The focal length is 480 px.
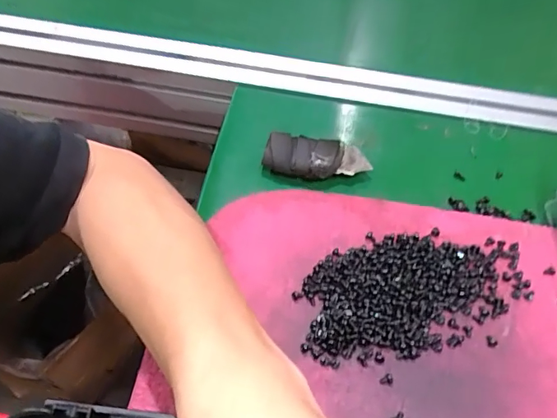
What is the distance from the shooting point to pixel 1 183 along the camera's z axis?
25.4 cm

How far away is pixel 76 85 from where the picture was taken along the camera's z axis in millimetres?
426

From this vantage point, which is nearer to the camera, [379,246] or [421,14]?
[379,246]

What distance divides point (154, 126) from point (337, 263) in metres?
0.253

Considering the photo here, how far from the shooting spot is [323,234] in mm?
299

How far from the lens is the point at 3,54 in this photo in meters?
0.413

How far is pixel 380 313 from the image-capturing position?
0.270 m

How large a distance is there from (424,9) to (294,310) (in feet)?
3.192

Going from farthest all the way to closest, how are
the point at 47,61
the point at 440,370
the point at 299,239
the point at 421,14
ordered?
the point at 421,14, the point at 47,61, the point at 299,239, the point at 440,370

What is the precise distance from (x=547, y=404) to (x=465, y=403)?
0.044 metres

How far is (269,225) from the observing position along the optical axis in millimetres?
302

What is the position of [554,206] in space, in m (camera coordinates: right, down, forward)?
(0.187, -0.001, 0.339)

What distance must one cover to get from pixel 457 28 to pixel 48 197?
111.8 cm

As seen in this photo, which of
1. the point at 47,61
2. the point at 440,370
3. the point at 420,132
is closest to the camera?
the point at 440,370

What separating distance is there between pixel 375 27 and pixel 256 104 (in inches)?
32.11

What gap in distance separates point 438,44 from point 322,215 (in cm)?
106.4

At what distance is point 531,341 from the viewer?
0.276m

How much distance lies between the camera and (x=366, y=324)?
0.266m

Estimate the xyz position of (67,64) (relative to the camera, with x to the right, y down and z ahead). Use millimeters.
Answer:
(-187, -128, 410)

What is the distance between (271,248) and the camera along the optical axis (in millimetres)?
291

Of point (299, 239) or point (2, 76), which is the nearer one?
point (299, 239)

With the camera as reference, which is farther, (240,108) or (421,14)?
(421,14)

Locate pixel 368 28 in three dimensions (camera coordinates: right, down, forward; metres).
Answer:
(0.200, -0.407, 1.097)
